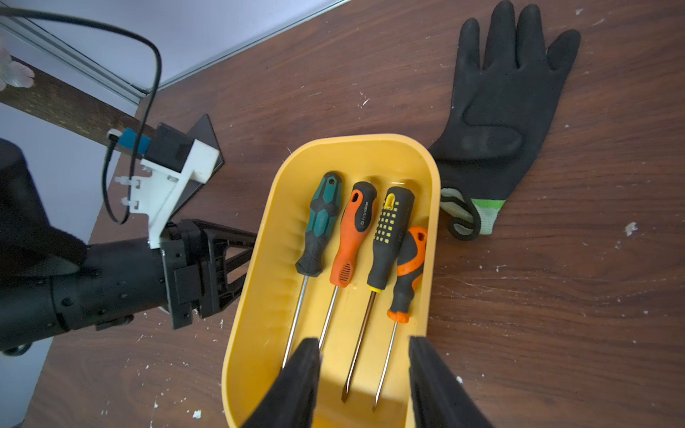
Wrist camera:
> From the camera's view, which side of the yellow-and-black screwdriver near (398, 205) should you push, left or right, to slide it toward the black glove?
left
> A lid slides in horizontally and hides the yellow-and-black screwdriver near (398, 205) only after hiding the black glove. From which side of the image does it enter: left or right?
right
